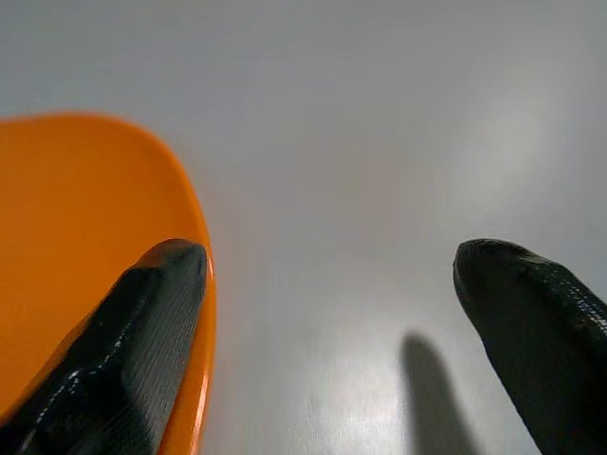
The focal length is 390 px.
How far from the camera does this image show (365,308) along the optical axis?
0.403ft

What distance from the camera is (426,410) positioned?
10.5 centimetres

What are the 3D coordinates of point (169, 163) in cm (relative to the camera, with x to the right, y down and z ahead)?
(-5.0, -2.2, 14.3)

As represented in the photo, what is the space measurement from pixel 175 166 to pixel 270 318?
2.59 inches

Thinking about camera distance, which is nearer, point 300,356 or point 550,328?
point 550,328

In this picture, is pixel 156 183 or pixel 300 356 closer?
pixel 300 356

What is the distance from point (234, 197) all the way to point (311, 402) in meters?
0.081

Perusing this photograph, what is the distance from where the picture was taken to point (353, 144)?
16.8 centimetres

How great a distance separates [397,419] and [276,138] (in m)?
0.120

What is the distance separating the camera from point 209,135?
0.175m

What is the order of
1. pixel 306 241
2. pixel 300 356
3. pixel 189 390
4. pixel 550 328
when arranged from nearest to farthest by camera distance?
pixel 550 328 < pixel 189 390 < pixel 300 356 < pixel 306 241

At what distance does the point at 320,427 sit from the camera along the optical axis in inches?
4.07

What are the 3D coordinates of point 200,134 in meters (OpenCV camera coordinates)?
(-0.047, -0.041, 0.176)

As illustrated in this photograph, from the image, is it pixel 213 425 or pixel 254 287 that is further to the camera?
pixel 254 287

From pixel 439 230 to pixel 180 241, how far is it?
0.091 m

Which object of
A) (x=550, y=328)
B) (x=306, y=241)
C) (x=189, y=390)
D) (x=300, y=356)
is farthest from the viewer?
(x=306, y=241)

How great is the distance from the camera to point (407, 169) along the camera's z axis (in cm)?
15.8

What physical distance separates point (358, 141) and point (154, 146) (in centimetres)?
8.5

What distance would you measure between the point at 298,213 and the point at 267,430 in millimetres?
74

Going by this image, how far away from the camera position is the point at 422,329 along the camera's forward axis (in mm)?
118

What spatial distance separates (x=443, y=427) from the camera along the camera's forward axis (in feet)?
0.334

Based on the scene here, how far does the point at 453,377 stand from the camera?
0.109m

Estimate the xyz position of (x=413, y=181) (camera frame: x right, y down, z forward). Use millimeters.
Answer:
(44, -17, 154)
